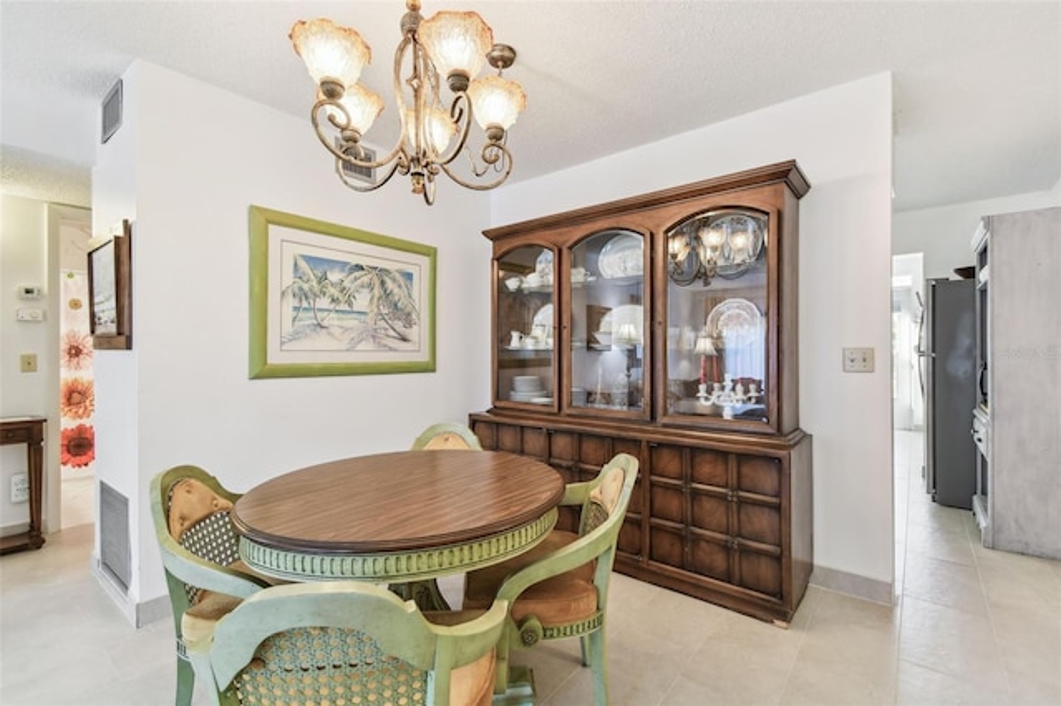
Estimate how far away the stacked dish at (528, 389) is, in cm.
327.4
